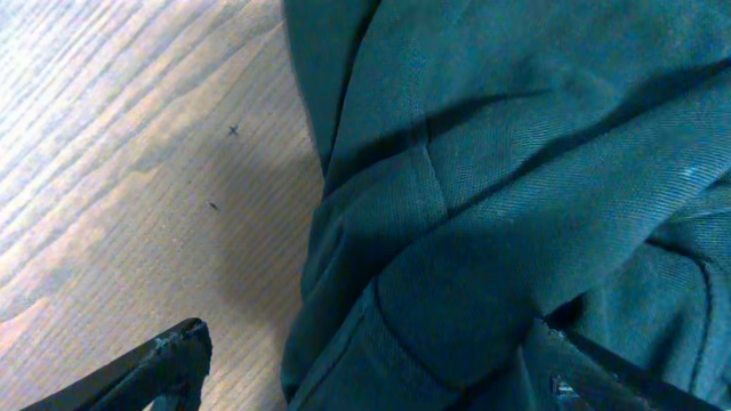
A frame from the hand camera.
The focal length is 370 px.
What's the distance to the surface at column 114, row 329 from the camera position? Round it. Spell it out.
eighteen centimetres

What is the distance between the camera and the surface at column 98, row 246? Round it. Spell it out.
nineteen centimetres

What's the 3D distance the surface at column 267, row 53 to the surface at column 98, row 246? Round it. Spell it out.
thirteen centimetres

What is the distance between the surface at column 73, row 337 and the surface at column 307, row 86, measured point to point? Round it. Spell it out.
seventeen centimetres

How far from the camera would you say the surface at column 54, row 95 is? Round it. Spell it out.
twenty centimetres

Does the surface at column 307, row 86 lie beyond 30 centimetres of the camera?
no

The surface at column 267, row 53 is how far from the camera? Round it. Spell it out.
eighteen centimetres

